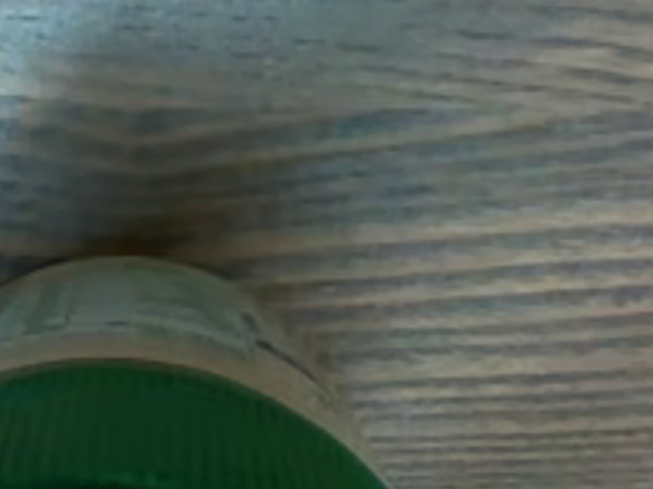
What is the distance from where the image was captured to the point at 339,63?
155 millimetres

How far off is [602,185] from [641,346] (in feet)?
0.083

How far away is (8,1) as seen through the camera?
146 millimetres

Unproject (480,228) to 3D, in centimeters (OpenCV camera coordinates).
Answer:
(2.2, -0.2, 16.3)

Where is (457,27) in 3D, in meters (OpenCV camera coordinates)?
(0.018, -0.031, 0.157)

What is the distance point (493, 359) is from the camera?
16.6 centimetres

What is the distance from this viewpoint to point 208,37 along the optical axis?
5.97 inches

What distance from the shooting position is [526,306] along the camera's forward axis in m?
0.166

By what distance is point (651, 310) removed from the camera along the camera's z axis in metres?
0.169

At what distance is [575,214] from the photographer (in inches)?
6.48

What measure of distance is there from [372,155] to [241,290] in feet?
0.089

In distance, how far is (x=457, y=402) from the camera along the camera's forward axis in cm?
16.6

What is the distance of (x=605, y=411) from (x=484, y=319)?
0.94 inches

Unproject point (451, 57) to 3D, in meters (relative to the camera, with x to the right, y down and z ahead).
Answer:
(0.017, -0.026, 0.158)

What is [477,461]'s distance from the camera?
16.8 centimetres
